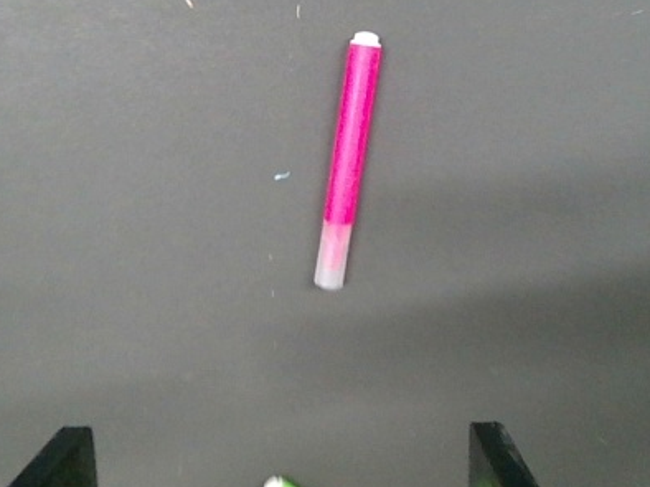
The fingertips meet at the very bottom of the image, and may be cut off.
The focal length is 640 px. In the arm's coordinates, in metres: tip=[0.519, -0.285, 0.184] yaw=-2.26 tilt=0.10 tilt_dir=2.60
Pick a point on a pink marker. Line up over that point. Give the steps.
Pink marker: pixel (365, 52)
Going straight down, the gripper lands at: (300, 272)
Offset right in the image ≈ 0.037 m
Offset up in the image ≈ 0.116 m
Image right, in the arm's axes = (cos(yaw), sin(yaw)) = (cos(-2.26), sin(-2.26)) = (-0.636, -0.772)
Image up, in the arm's axes = (-sin(yaw), cos(yaw)) = (0.772, -0.636)
Move = offset right * image right + offset up * image up = 0.037 * (-0.636, -0.772) + 0.116 * (0.772, -0.636) = (0.066, -0.102) m
New position = tip + move = (0.519, -0.285) + (0.066, -0.102) = (0.585, -0.387) m
Distance to move = sqrt(0.066^2 + (-0.102)^2) = 0.121 m
Lined up to begin with (within 0.02 m)? 0.121 >= 0.02, so no
